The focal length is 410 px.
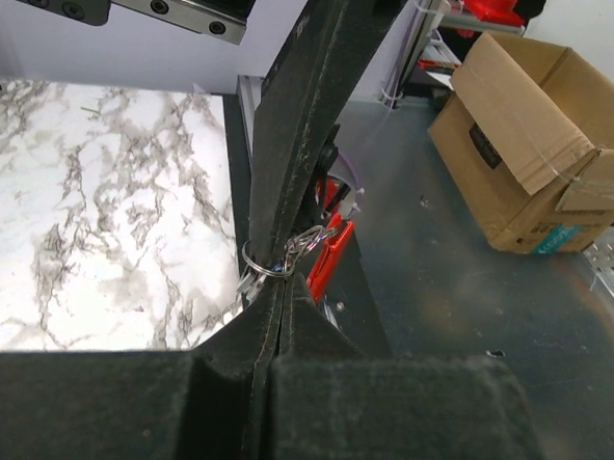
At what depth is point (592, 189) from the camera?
497mm

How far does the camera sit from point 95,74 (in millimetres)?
684

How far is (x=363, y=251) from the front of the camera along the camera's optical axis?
1.797 feet

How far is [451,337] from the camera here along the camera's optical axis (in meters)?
0.490

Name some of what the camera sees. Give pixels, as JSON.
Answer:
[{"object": "thin silver ring", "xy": [263, 262]}, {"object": "keyring", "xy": [330, 260]}, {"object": "keys", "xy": [247, 283]}]

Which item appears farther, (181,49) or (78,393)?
(181,49)

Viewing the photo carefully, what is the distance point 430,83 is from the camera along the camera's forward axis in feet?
2.774

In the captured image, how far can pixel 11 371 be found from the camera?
32mm

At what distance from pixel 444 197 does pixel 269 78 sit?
576 millimetres

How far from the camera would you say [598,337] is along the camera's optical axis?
1.772 ft

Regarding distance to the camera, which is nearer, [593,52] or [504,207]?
[504,207]

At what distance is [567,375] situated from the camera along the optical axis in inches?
19.34

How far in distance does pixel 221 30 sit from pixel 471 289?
49.8cm

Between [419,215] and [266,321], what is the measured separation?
21.88 inches

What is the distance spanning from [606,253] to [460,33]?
86.1 cm

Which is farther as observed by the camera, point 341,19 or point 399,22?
point 399,22

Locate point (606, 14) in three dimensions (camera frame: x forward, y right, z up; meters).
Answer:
(1.320, 0.976, 0.705)

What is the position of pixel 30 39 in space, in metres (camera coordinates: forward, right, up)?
(0.627, -0.432, 0.297)
